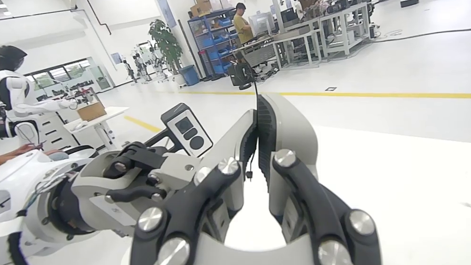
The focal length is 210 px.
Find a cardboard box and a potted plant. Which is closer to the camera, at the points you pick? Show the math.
Cardboard box: pixel (89, 112), depth ≈ 247.8 cm
Potted plant: pixel (165, 41), depth ≈ 542.6 cm
Depths: 247.8 < 542.6
Closer: cardboard box
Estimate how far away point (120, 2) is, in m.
6.410
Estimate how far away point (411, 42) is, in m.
3.465
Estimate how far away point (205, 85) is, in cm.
513.7
